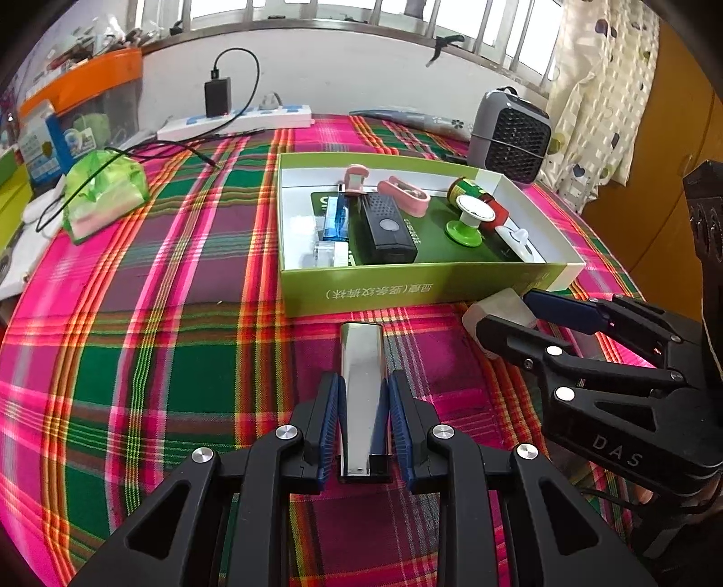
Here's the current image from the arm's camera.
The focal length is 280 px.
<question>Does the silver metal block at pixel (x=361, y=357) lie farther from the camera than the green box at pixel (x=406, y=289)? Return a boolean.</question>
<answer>false</answer>
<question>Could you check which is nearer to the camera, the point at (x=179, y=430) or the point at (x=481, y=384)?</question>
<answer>the point at (x=179, y=430)</answer>
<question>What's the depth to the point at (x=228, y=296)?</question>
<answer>14.8 centimeters</answer>
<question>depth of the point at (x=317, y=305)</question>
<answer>14.1 centimeters</answer>
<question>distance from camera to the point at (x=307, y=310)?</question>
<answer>14.2 centimeters</answer>
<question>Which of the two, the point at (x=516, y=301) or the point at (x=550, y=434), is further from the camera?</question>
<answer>the point at (x=516, y=301)</answer>
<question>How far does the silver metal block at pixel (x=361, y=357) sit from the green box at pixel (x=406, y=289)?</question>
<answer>4.6 centimeters</answer>
